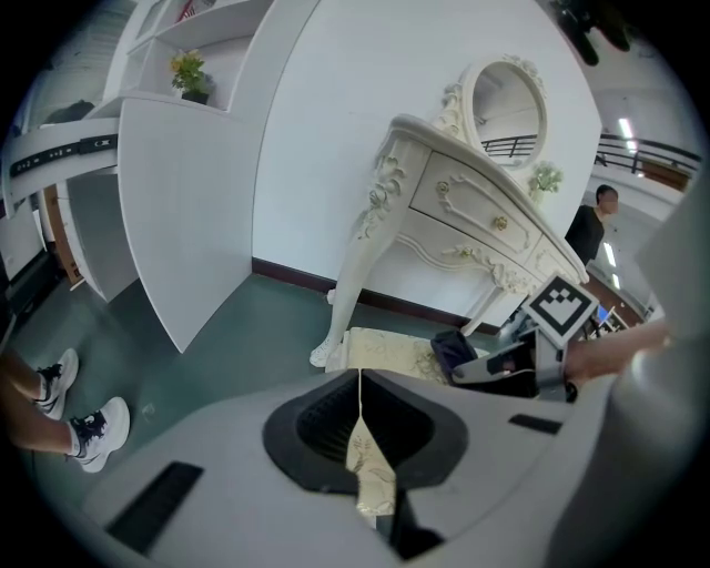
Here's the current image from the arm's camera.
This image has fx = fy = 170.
how far away is the surface at [396, 216] from the camera in this shot
I need it in inches. Roughly is fine. Digits only.
Answer:
13
how far is it the surface at [379, 310] to the surface at [396, 216]
I need it in inches. Roughly is fine. Digits only.
Answer:
29
Answer this for the image: the surface at [415, 342] closer to the camera than the surface at [226, 376]? Reply YES or NO.
Answer:
YES.
what is distance of the surface at [379, 310] to the camera
I need it in inches. Roughly is fine. Digits only.
Answer:
40
What's the distance from my viewpoint to the surface at [297, 140]? I need it in inches. Roughly is fine. Digits only.
Answer:
22
Distance from camera to the surface at [287, 199] minus distance to the surface at [398, 212]: what is it? I need it in inches. Roughly is fine. Digits only.
Answer:
15
